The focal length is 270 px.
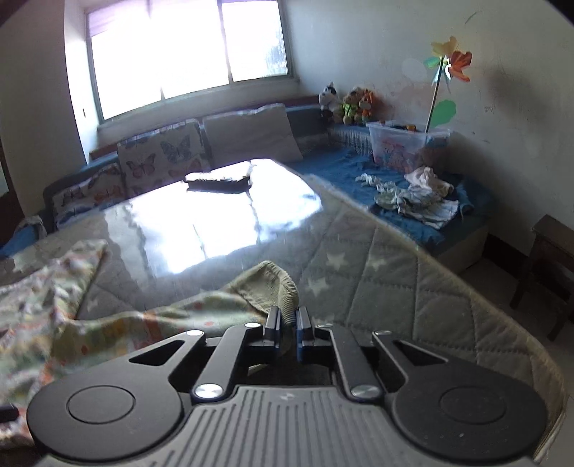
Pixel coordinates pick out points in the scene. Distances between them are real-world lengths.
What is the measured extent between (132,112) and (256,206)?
8.262ft

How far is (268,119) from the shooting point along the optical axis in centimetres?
173.8

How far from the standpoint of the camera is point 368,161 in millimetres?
1520

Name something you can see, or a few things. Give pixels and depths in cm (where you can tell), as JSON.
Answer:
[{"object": "blue sofa", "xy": [344, 165], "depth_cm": 149.6}, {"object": "wide window", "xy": [187, 54]}]

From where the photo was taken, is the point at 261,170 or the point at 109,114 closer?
the point at 261,170

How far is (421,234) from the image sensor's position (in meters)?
0.838

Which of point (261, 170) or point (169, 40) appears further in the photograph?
point (169, 40)

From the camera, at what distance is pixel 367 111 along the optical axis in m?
1.643

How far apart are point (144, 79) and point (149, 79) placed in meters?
0.059

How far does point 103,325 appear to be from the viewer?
193 mm

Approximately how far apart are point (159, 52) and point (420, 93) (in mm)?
2413

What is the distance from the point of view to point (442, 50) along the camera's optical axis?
83.7cm

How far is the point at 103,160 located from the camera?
5.013 feet

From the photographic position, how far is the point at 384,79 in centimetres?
144.4

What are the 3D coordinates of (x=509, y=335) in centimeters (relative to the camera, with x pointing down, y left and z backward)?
(6.8, -17.2, -14.5)

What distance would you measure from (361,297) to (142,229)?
356 mm

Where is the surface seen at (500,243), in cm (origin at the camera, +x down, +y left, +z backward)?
(-2.5, -110.5, -106.1)

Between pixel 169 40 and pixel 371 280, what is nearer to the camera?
pixel 371 280
